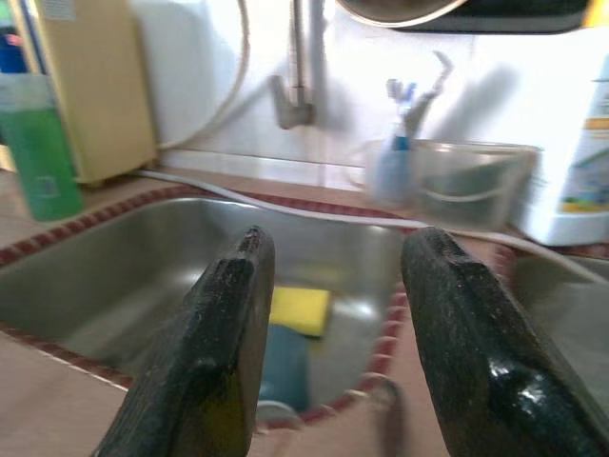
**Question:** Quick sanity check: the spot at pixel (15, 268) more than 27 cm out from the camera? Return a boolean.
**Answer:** true

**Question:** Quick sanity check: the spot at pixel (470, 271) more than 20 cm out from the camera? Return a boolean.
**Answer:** false

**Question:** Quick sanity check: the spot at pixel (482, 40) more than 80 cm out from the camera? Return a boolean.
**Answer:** false

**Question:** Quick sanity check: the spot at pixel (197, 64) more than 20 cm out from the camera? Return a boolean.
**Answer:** true

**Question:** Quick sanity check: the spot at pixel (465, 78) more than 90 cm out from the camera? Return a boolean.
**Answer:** false

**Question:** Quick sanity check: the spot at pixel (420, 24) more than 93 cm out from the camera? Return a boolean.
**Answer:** false

